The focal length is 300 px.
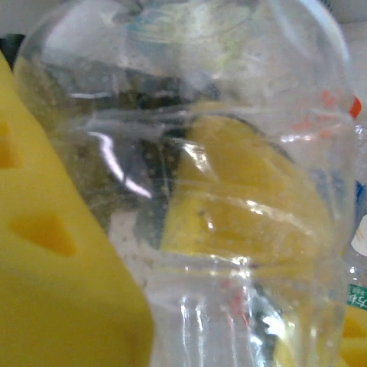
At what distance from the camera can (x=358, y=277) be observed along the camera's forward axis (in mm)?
257

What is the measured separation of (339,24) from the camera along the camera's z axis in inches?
24.14

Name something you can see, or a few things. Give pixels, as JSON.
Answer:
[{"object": "clear bottle", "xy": [233, 153]}]

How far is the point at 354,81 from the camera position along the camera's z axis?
1.586 ft

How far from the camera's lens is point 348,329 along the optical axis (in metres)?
0.07

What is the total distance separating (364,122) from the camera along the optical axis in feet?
1.37
